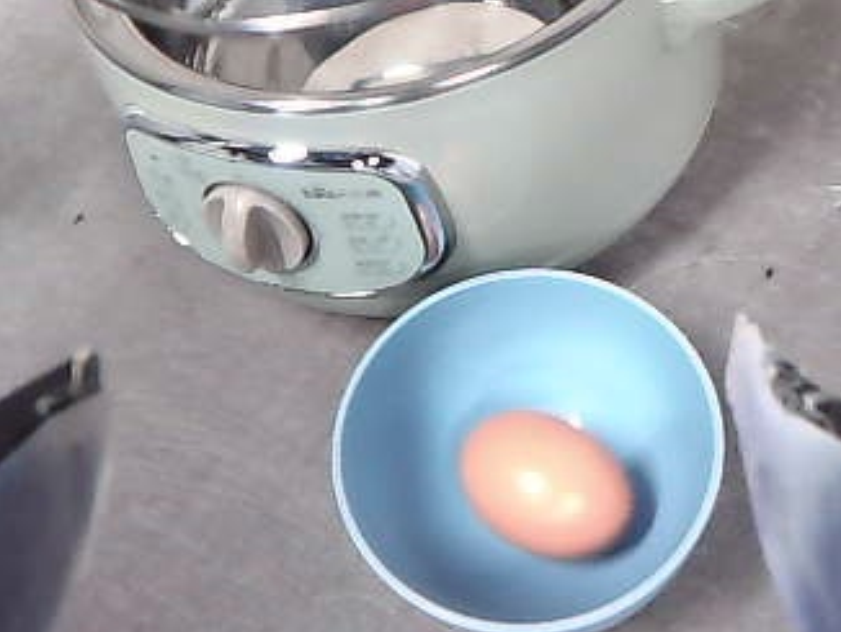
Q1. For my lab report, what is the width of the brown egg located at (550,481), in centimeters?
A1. Somewhere near 4.2 cm.

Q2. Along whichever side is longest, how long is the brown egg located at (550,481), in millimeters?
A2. Approximately 59 mm.

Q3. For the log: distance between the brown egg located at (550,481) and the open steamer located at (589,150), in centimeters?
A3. 10.7 cm or so.

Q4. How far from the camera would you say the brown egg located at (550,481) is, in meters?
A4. I'd estimate 0.363 m.

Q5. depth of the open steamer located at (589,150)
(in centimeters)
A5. 38.5 cm from the camera.

